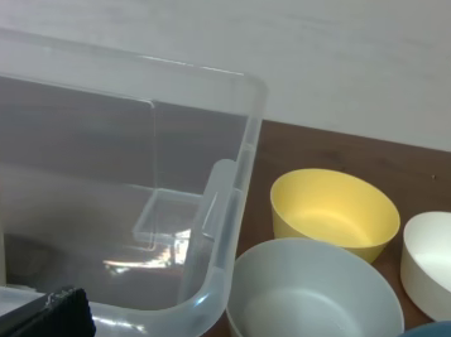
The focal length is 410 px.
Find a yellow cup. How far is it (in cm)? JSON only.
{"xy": [332, 210], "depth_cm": 42.1}
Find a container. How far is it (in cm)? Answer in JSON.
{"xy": [125, 128], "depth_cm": 36.2}
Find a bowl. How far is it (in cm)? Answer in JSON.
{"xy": [316, 321], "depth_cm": 30.3}
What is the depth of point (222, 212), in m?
0.19
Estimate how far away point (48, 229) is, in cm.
33.1
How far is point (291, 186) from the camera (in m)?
0.40
